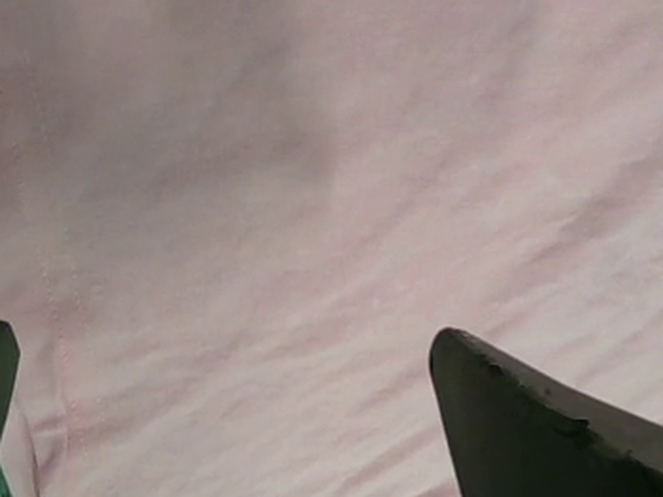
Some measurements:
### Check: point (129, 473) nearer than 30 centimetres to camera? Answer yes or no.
Yes

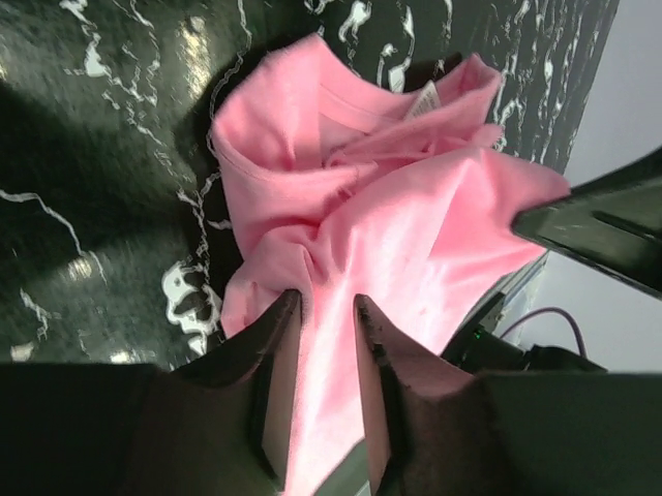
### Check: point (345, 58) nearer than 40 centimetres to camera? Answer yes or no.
Yes

